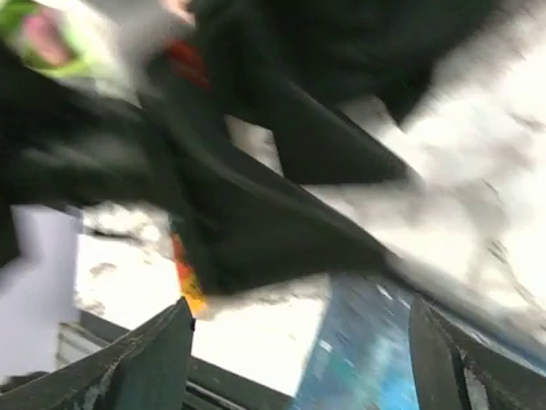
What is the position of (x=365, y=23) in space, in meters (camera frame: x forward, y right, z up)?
(0.283, 0.050, 0.097)

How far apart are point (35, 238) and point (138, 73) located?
2.085 feet

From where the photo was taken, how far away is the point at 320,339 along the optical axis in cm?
33.9

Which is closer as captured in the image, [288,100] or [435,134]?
[288,100]

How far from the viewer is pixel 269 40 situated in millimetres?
259

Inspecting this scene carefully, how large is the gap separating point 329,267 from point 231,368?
0.848ft

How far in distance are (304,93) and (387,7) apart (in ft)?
0.24

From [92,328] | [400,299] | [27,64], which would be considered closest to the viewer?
[27,64]

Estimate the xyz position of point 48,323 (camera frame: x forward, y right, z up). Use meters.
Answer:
(0.777, -0.327, -0.174)

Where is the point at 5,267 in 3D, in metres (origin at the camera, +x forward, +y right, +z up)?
(0.273, -0.134, -0.032)

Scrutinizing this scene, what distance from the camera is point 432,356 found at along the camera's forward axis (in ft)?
0.37

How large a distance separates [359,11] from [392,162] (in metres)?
0.08

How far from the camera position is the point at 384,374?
0.29 meters

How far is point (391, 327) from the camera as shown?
0.960ft

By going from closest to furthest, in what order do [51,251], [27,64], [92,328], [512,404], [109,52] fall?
[512,404] → [109,52] → [27,64] → [92,328] → [51,251]

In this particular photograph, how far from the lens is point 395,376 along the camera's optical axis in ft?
0.94

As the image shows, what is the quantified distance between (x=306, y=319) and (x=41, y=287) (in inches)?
20.81

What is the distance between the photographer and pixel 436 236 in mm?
304

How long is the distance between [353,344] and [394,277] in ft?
0.16

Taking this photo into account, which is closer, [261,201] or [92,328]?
[261,201]

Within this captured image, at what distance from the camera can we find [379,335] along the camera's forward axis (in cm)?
29.8

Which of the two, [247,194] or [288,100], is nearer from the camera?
[247,194]

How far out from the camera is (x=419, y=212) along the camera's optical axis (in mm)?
315
